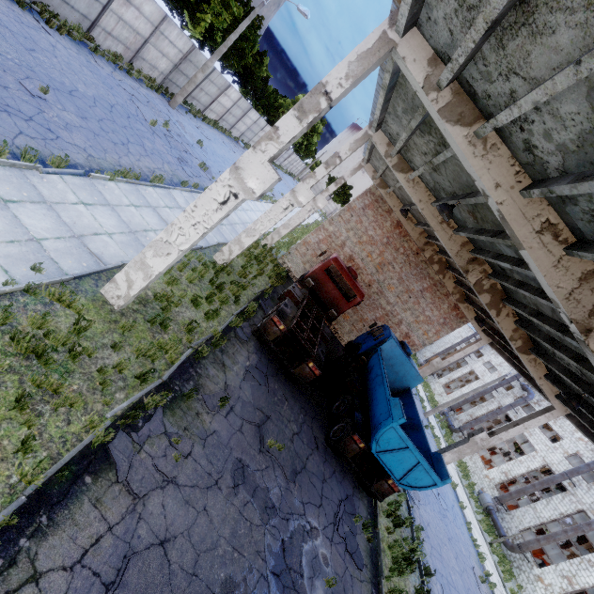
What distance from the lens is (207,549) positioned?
5621 mm

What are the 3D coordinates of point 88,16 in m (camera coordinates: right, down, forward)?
(-9.97, -13.44, 14.37)

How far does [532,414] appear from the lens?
1235 cm

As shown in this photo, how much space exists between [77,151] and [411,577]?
18.3 metres

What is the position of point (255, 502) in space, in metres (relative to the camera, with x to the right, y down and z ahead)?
(-0.99, 4.85, 7.14)

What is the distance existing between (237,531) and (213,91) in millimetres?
29378

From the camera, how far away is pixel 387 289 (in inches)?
768

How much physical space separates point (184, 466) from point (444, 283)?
1686 cm

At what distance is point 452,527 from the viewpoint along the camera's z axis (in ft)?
57.9

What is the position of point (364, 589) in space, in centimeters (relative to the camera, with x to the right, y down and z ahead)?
(188, 819, 845)

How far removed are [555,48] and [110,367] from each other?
8193 millimetres

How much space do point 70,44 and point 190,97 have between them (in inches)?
454

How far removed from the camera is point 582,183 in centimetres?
368

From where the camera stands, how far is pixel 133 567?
14.8ft

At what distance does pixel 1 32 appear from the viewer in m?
9.71

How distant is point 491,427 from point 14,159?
71357 mm

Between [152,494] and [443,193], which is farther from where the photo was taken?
[443,193]

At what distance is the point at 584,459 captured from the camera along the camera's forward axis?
86.3 feet

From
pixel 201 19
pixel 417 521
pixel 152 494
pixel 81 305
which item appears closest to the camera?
pixel 152 494

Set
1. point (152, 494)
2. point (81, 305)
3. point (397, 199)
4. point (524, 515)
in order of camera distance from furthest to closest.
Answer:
point (524, 515) → point (397, 199) → point (81, 305) → point (152, 494)

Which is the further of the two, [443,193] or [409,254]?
[409,254]

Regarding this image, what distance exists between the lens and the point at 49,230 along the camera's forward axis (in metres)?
6.84

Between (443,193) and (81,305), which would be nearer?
(81,305)
